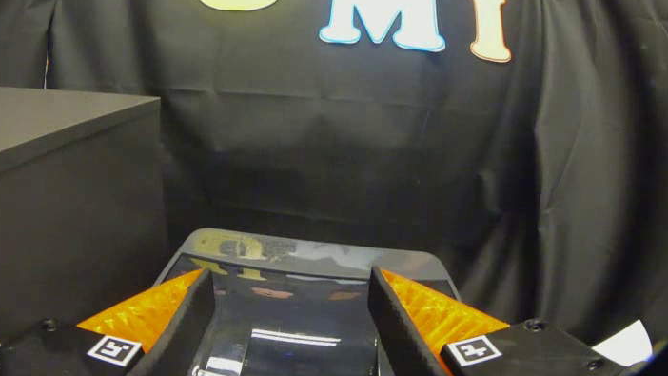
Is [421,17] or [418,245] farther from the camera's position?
[418,245]

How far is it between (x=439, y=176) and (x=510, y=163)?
0.849ft

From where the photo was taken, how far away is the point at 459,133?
88.4 cm

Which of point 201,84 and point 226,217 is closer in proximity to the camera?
point 201,84

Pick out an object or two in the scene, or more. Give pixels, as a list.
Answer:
- washing machine (300, 249)
- dark grey box-shaped cabinet (24, 198)

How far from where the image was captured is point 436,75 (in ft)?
2.669

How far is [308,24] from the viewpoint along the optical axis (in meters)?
0.743

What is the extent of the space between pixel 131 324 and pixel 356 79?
32.66 inches

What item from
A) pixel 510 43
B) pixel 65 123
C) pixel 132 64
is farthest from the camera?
pixel 510 43

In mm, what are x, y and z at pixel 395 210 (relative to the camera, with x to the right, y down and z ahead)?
(189, 82, 943)

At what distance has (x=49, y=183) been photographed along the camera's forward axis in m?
0.159

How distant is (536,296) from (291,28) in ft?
3.666

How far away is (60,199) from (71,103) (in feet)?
0.478

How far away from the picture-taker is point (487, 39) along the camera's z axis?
0.788 meters

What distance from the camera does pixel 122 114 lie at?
242 millimetres

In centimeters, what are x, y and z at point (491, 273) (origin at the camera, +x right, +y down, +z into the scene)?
(52.6, 33.6, 90.6)

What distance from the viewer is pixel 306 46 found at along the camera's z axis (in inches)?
30.05

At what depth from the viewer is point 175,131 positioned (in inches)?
31.28
